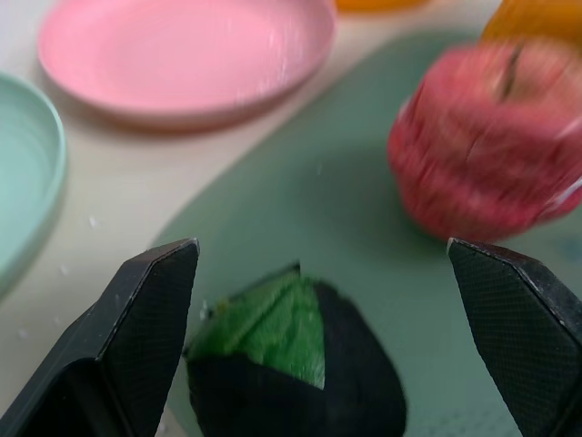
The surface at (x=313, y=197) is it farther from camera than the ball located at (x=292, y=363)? yes
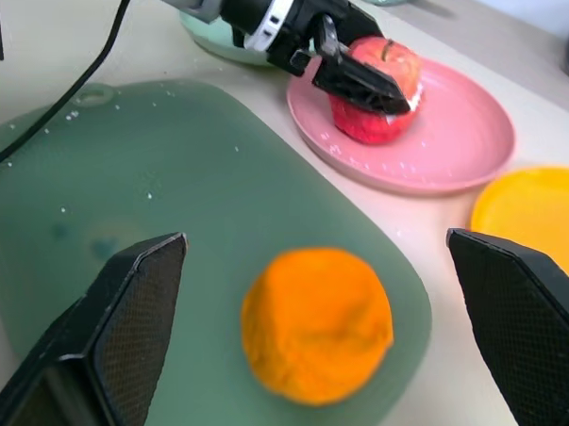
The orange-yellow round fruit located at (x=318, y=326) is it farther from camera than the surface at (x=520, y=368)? yes
